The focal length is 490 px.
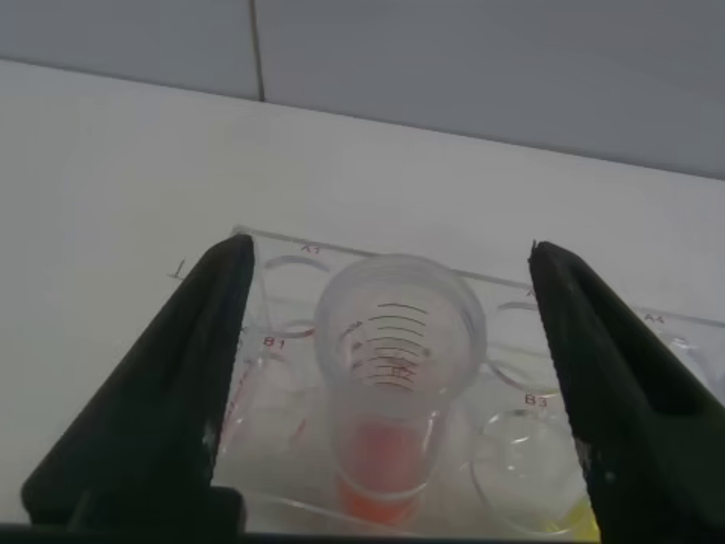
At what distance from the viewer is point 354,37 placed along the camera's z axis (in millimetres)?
297

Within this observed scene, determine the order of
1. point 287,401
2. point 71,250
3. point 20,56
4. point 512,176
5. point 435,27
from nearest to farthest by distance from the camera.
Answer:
1. point 287,401
2. point 71,250
3. point 435,27
4. point 512,176
5. point 20,56

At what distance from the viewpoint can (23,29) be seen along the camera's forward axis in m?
0.338

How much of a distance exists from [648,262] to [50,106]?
0.400 meters

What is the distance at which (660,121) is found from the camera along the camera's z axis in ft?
0.971

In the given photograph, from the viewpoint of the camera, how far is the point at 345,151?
315mm

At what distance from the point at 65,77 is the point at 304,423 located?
13.08 inches

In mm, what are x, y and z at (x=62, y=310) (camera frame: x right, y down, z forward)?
(-147, 19, 235)

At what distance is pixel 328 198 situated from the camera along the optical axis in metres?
0.290

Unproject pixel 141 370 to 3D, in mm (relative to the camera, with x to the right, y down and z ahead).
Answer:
(-36, 16, 78)

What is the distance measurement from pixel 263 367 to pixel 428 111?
20.1 cm

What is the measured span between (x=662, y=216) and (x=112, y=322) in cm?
30.6

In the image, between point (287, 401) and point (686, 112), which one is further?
point (686, 112)

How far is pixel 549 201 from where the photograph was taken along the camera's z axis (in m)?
0.293

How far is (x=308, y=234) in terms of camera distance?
273 mm

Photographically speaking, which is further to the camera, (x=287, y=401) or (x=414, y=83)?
(x=414, y=83)

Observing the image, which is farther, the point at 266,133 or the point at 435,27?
the point at 266,133

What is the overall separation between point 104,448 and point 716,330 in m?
0.270

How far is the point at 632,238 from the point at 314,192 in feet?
0.598

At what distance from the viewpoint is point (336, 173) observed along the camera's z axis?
0.997 ft

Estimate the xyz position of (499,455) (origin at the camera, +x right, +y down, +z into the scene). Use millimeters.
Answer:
(53, 72, 191)

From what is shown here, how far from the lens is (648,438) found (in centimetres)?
7.3

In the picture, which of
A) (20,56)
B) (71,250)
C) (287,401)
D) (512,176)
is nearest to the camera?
(287,401)
